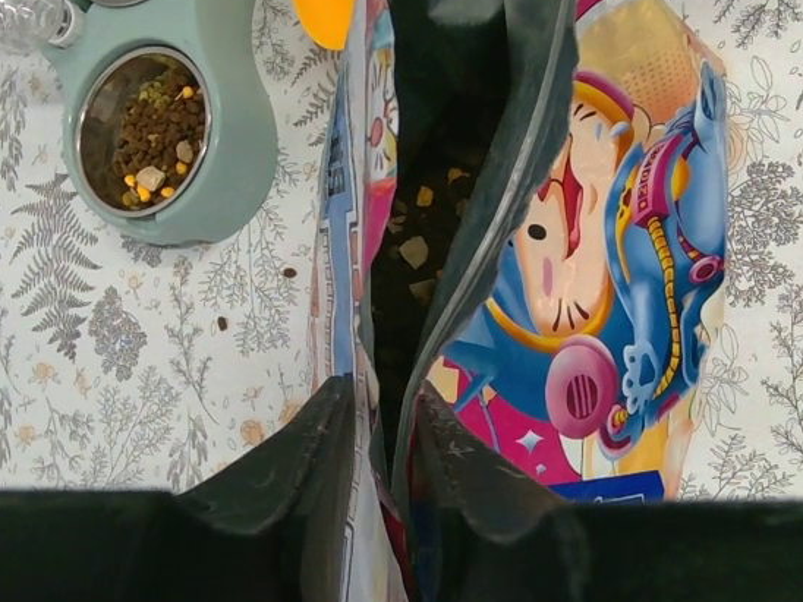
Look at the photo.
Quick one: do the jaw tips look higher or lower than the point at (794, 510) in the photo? Higher.
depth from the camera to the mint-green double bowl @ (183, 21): Approximately 417 mm.
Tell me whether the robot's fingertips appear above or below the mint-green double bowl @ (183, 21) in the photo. Below.
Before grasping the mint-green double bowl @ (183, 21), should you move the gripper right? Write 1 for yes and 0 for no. 0
